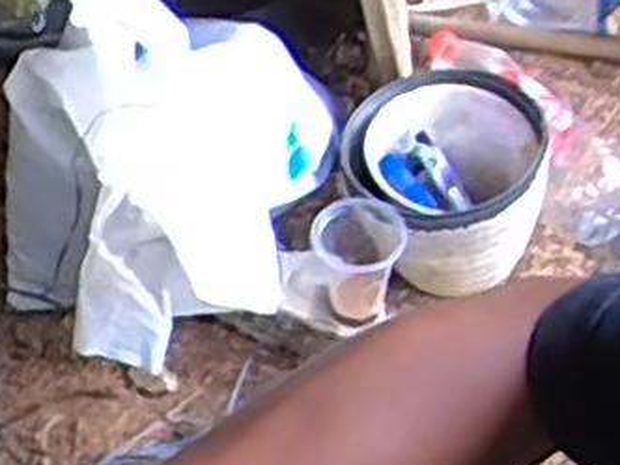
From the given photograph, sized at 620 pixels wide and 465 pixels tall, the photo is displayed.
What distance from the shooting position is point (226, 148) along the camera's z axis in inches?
38.46

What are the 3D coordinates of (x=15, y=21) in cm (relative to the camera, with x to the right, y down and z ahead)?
(-27.9, -20.0, 113.7)

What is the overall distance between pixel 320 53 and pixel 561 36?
0.267 meters

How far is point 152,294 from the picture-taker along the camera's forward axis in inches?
38.78

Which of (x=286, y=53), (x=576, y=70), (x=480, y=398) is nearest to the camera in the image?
(x=480, y=398)

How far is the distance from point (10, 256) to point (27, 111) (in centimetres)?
18.9

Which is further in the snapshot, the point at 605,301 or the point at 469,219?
the point at 469,219

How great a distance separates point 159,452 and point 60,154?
26.2cm

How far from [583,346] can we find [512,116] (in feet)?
2.178

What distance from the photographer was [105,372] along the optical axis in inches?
41.63

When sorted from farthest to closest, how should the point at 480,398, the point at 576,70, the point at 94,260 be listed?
the point at 576,70 > the point at 94,260 > the point at 480,398

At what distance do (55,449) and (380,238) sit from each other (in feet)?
1.067

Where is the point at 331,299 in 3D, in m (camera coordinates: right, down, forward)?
(0.018, 0.055, 0.988)

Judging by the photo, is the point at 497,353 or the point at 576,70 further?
the point at 576,70

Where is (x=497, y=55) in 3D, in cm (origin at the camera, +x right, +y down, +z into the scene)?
(19.2, -18.2, 123.8)

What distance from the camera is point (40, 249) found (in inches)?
42.80

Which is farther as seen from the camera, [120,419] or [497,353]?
[120,419]

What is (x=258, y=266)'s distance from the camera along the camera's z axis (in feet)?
3.154

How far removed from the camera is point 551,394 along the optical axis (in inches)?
15.93

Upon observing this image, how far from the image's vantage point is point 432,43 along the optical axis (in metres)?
1.291

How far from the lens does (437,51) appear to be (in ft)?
4.201

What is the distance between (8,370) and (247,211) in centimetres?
27.9

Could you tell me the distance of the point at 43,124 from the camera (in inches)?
39.18
